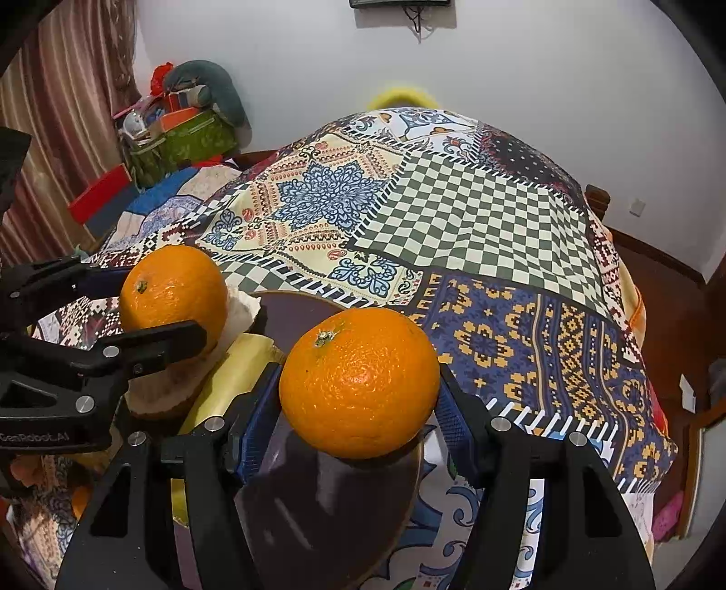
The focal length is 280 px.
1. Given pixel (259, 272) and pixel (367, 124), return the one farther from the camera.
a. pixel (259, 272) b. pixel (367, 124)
b
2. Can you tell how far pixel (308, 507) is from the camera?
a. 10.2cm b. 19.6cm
a
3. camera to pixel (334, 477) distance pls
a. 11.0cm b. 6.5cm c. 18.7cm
a
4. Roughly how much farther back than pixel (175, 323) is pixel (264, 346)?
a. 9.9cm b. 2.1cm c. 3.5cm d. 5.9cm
c
